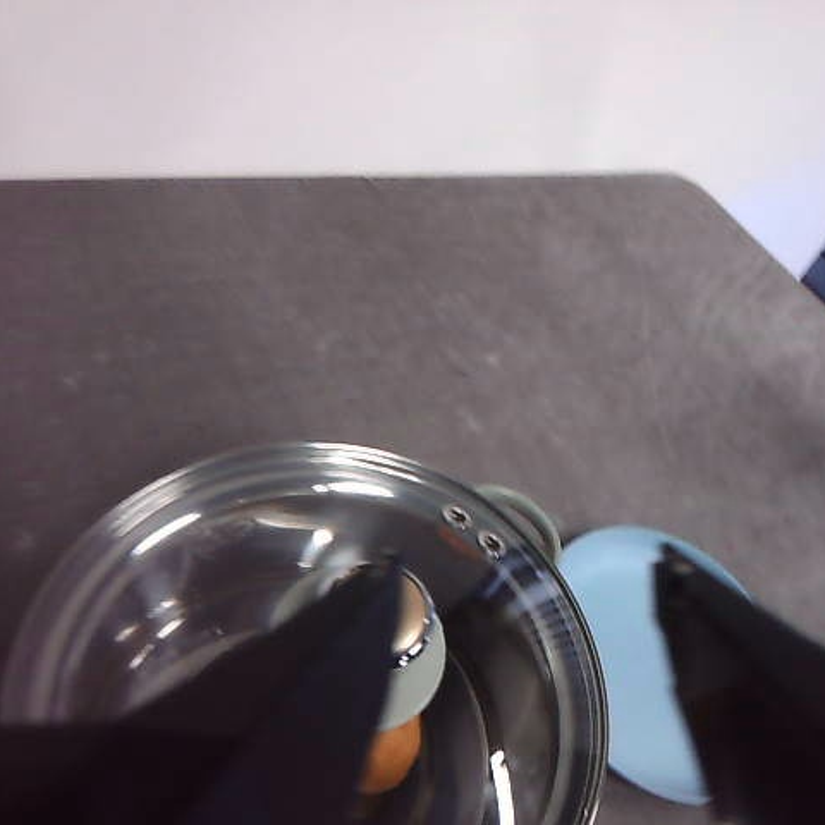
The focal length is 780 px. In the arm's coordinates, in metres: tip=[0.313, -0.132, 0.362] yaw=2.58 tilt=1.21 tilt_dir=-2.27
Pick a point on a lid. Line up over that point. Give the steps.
Lid: at (227, 569)
Spot straight below the gripper: below the image
Error right in the image ≈ -0.069 m
Error up in the image ≈ 0.151 m
Image right, in the arm's axes = (cos(yaw), sin(yaw)) = (cos(2.58), sin(2.58)) = (-0.846, 0.533)
Image up, in the arm's axes = (-sin(yaw), cos(yaw)) = (-0.533, -0.846)
Move = error right · image right + error up · image up = -0.069 · (-0.846, 0.533) + 0.151 · (-0.533, -0.846) = (-0.022, -0.165) m
Target = tip + move = (0.313, -0.132) + (-0.022, -0.165) = (0.291, -0.297) m
Distance to move = √((-0.022)² + (-0.165)²) = 0.166 m
Lined up before the move (within 0.02 m)? 0.166 ≥ 0.02, so no
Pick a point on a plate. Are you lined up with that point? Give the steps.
Plate: at (629, 672)
Spot straight below the gripper: below the image
Error right in the image ≈ 0.198 m
Error up in the image ≈ 0.199 m
Image right, in the arm's axes = (cos(yaw), sin(yaw)) = (cos(2.58), sin(2.58)) = (-0.846, 0.533)
Image up, in the arm's axes = (-sin(yaw), cos(yaw)) = (-0.533, -0.846)
Move = error right · image right + error up · image up = 0.198 · (-0.846, 0.533) + 0.199 · (-0.533, -0.846) = (-0.274, -0.063) m
Target = tip + move = (0.313, -0.132) + (-0.274, -0.063) = (0.039, -0.195) m
Distance to move = √((-0.274)² + (-0.063)²) = 0.281 m
Lined up (within 0.02 m)? 0.281 ≥ 0.02, so no
